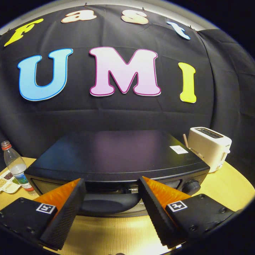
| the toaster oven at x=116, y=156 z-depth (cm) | 19.0 |
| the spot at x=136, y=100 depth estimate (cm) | 55.5 |
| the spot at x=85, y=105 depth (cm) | 49.4 |
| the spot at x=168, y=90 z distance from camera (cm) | 58.8 |
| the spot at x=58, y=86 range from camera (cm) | 43.0 |
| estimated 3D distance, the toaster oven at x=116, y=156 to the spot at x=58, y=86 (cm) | 46.6 |
